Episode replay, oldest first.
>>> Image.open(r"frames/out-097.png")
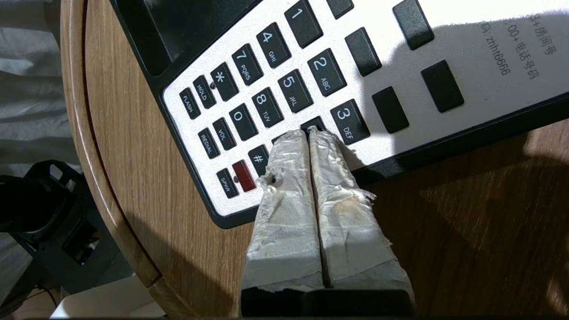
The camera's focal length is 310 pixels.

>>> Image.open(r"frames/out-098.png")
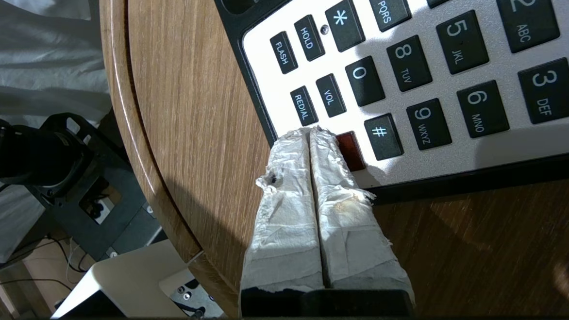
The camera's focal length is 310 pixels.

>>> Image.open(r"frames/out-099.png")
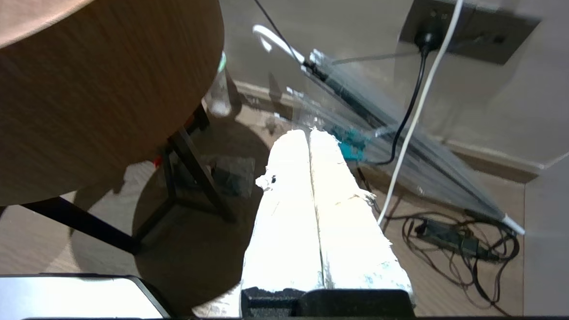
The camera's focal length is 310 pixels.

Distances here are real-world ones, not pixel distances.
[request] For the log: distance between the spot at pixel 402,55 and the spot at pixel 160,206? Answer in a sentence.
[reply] The spot at pixel 160,206 lies at a distance from the spot at pixel 402,55 of about 0.594 meters.
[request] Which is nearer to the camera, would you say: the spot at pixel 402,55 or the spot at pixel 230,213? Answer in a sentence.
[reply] In the depth comparison of the spot at pixel 402,55 and the spot at pixel 230,213, the closer one is the spot at pixel 402,55.
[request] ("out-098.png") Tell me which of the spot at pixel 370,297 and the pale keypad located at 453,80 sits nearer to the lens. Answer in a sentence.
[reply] Of the two, the spot at pixel 370,297 and the pale keypad located at 453,80, the one nearest the camera is the spot at pixel 370,297.
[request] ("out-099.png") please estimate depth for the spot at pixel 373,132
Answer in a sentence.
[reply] The spot at pixel 373,132 is at a depth of 0.611 meters.
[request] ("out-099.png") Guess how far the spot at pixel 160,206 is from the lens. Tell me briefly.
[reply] The spot at pixel 160,206 sits 0.706 meters from the camera.
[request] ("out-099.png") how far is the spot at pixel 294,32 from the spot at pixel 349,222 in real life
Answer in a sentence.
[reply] A string stretched from the spot at pixel 349,222 to the spot at pixel 294,32 would measure 0.583 meters.
